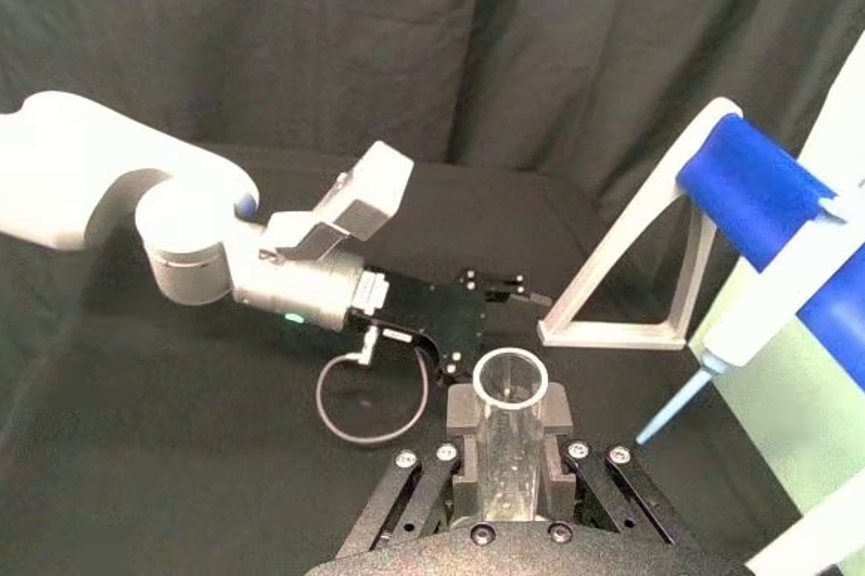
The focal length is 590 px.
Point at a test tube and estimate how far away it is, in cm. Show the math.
Position in the image: (511, 378)
Endpoints: (477, 434), (542, 434)
Size in the image = 542 − 477 = 65 px
Actual size ≈ 1.7 cm
Distance from the camera = focal length × actual size / size in the image = 590 × 1.7 / 65 = 15.4 cm
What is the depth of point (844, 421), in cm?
76.1
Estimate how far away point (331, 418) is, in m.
0.467
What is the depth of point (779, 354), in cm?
85.9
